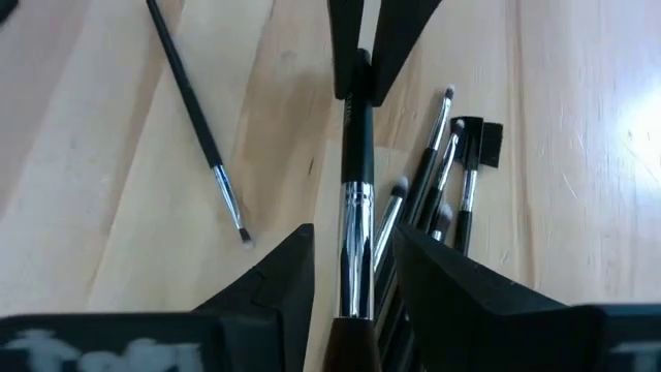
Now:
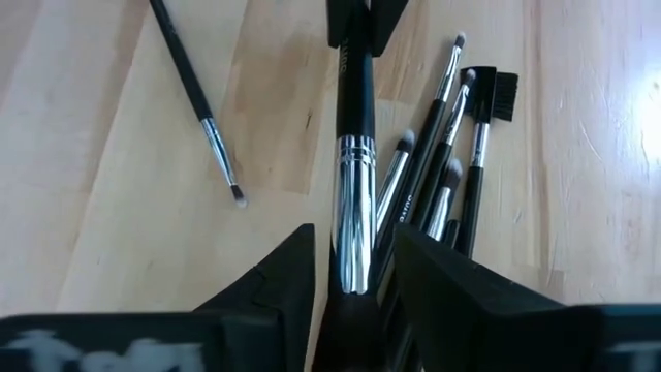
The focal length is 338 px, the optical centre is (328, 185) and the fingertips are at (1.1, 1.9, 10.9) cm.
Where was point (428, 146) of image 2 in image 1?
[420, 191]
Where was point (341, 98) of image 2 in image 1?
[345, 145]
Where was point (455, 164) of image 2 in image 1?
[446, 209]
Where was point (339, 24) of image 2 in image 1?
[345, 77]
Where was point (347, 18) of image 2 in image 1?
[352, 72]
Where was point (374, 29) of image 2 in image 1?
[376, 81]
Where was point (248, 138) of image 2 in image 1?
[254, 185]
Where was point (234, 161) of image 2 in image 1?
[242, 206]
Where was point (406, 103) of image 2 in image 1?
[400, 151]
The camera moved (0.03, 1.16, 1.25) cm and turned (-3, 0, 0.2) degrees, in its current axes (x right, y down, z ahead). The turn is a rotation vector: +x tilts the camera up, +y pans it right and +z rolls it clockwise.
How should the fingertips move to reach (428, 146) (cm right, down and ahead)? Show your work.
Same point in image 1: (420, 191)
Lens distortion: small
Corrected for the turn = (420, 191) rotated by (3, 0, -0.2) degrees = (420, 173)
Parallax in y = 173 - 146 = 27 px
Pixels from centre = 173 - 185 = -12 px
Depth = (focal length * move down - pixels from centre * move ahead) / parallax = (338 * 1.16 - (-12) * 1.25) / 27 = (392.08 - (-15)) / 27 = 407.08 / 27 = 15.1 cm
Right of the camera = (x - centre x) * depth / focal length = (428 - 328) * 15.1 / 338 = 4.5 cm
Down from the camera = (y - centre y) * depth / focal length = (146 - 185) * 15.1 / 338 = -1.7 cm
Offset = (right, down, depth) - fingertips = (4.5, -1.7, 15.1) - (1.1, 1.9, 10.9) = (3.4, -3.6, 4.2) cm
Between the fingers? no
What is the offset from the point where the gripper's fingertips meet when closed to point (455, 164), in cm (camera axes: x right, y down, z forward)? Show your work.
Same point in image 1: (446, 209)
Lens distortion: small
Corrected for the turn = (446, 209) rotated by (3, 0, -0.2) degrees = (446, 191)
Parallax in y = 191 - 164 = 27 px
Pixels from centre = 191 - 185 = 6 px
Depth = (focal length * move down - pixels from centre * move ahead) / parallax = (338 * 1.16 - 6 * 1.25) / 27 = (392.08 - 7.5) / 27 = 384.58 / 27 = 14.2 cm
Right of the camera = (x - centre x) * depth / focal length = (455 - 328) * 14.2 / 338 = 5.3 cm
Down from the camera = (y - centre y) * depth / focal length = (164 - 185) * 14.2 / 338 = -0.9 cm
Offset = (right, down, depth) - fingertips = (5.3, -0.9, 14.2) - (1.1, 1.9, 10.9) = (4.2, -2.8, 3.3) cm
Between the fingers? no
